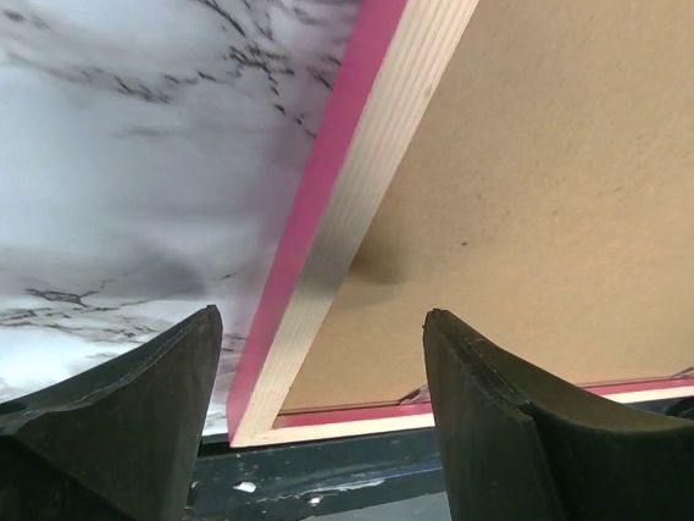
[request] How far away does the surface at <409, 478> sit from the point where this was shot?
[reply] The estimated depth of the surface at <409, 478> from the camera is 13.9 inches.
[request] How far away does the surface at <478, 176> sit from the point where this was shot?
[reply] The estimated depth of the surface at <478, 176> from the camera is 5.5 inches.
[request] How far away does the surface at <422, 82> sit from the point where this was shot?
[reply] The estimated depth of the surface at <422, 82> from the camera is 4.1 inches.
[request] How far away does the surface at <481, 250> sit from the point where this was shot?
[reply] The estimated depth of the surface at <481, 250> from the camera is 6.4 inches.
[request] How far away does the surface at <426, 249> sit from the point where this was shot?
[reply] The estimated depth of the surface at <426, 249> from the camera is 6.1 inches.
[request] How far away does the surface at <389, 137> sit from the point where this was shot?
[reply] The estimated depth of the surface at <389, 137> from the camera is 4.4 inches.
